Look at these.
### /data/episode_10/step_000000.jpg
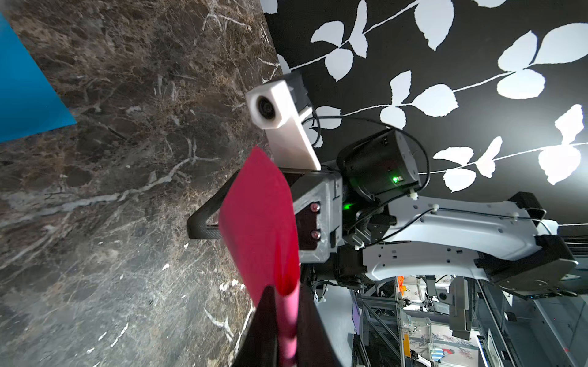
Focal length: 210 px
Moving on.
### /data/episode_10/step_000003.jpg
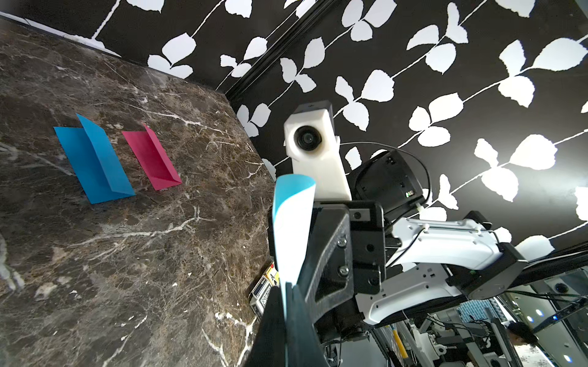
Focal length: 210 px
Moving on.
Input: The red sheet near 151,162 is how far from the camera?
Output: About 38.8 centimetres
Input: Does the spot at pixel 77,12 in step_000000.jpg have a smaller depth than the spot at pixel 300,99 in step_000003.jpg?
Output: Yes
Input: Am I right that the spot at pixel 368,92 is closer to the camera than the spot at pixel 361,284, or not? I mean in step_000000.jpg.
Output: No
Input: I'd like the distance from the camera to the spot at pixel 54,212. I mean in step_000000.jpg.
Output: About 15.3 centimetres
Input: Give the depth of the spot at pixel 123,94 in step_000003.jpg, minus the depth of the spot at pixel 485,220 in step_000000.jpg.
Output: 16.3 centimetres
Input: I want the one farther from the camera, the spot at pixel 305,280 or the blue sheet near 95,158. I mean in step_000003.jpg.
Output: The blue sheet near 95,158
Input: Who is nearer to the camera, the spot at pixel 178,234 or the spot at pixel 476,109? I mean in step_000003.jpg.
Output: The spot at pixel 178,234
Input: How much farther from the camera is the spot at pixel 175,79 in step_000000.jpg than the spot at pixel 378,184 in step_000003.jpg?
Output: 4.2 centimetres
